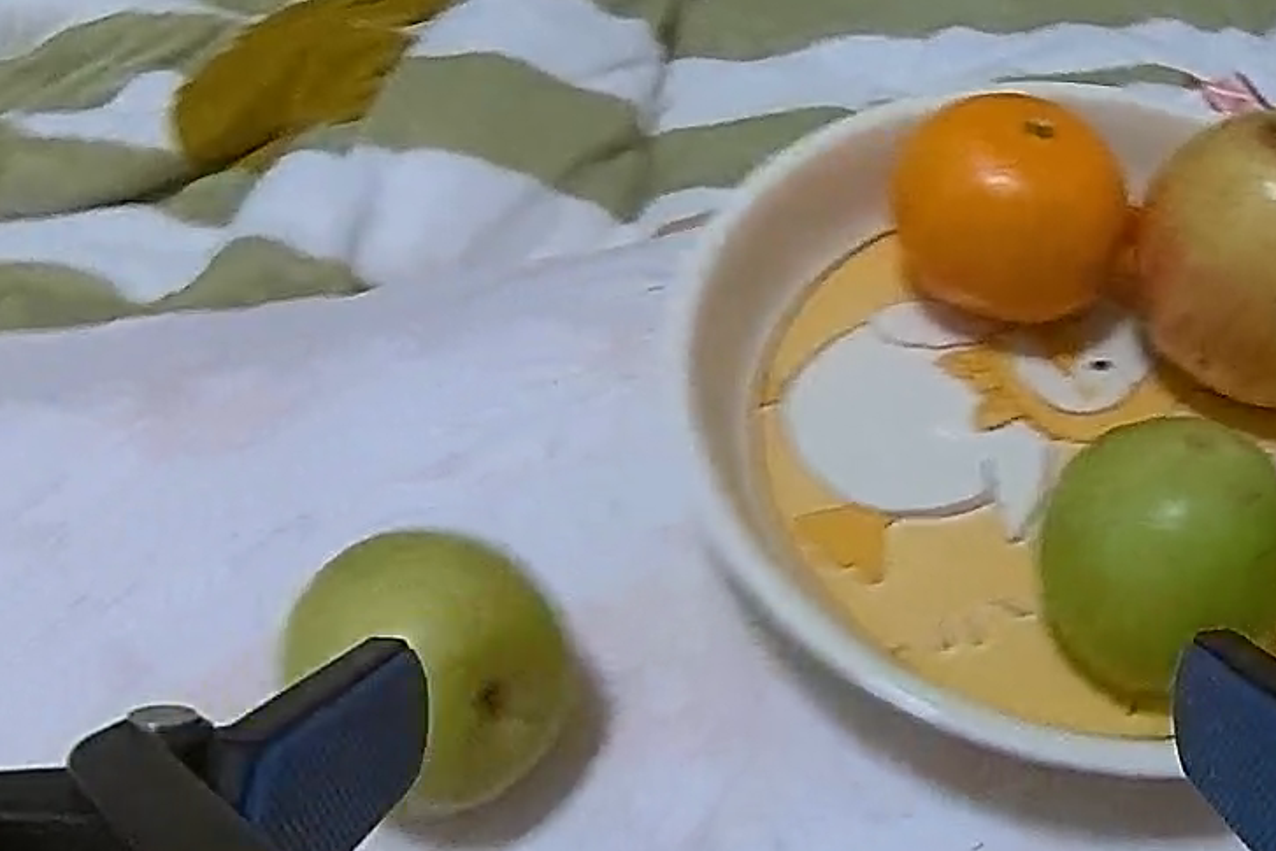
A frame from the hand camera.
Prompt: Should the camera swing left or right to carry the orange fruit @ (1010, 206) away from the centre of the view?
Response: left

Prompt: If a tool sweeps the orange fruit @ (1010, 206) rightward in the camera image, does the orange fruit @ (1010, 206) get closer to the green apple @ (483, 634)?
Response: no

Prompt: If y grows downward from the top of the photo, does the green apple have a bigger y than the orange fruit @ (1010, 206)?
Response: yes

